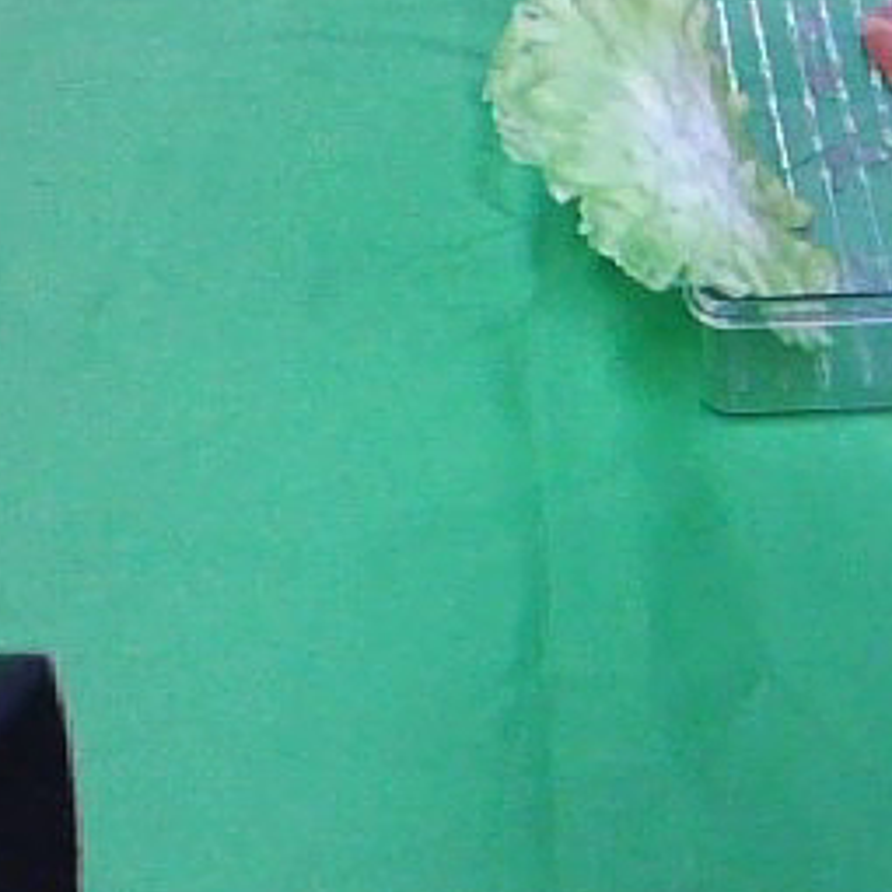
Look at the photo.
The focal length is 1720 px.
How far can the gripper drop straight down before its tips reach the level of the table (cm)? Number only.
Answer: 24.4
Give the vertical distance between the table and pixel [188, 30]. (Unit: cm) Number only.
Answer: 0.0
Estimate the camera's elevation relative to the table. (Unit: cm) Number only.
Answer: 35.6
